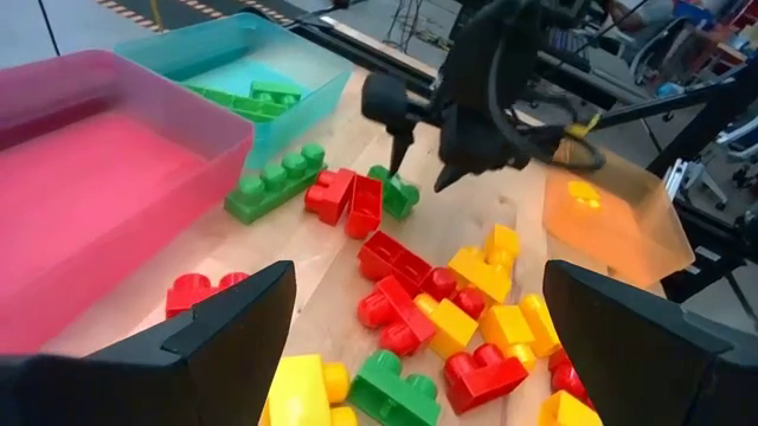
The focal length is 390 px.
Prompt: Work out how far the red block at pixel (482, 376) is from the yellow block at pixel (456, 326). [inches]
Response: 1.8 in

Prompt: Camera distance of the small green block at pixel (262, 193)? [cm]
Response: 37.3 cm

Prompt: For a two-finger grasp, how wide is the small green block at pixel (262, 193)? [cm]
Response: 4.2 cm

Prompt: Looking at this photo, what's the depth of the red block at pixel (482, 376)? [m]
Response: 0.307 m

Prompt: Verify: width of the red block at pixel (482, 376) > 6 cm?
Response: no

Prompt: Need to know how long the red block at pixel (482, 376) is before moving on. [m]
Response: 0.067 m

